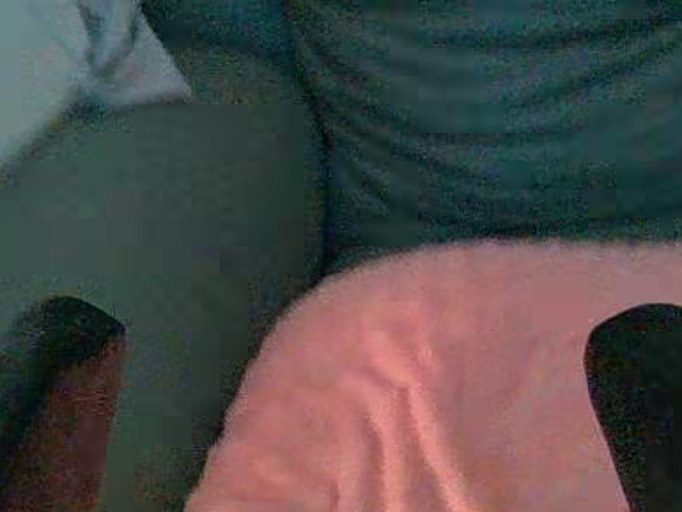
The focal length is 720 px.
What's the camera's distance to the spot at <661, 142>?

Maybe 53.0 centimeters.

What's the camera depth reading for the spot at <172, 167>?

Around 40.8 centimeters.

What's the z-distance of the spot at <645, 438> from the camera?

Somewhere near 8.5 centimeters.

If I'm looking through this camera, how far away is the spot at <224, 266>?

36.9 centimeters or so.

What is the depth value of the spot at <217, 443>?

Somewhere near 27.1 centimeters.

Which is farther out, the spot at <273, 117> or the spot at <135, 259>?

I think the spot at <273, 117>.

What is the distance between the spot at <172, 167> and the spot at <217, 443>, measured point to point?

Roughly 18.9 centimeters in a straight line.

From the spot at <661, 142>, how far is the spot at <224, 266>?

That's roughly 34.2 centimeters.

